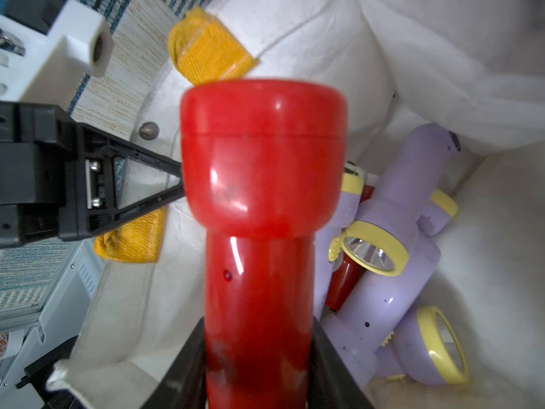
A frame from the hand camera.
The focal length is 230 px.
1. depth of the red flashlight at pixel (263, 177)
5.9 centimeters
2. I'm trying to figure out if the point at (390, 390) or the point at (304, 293) is closer to the camera. Which?
the point at (304, 293)
3. Can you tell how much farther the camera is from the point at (115, 75) than from the point at (337, 293)?
17.5 centimeters
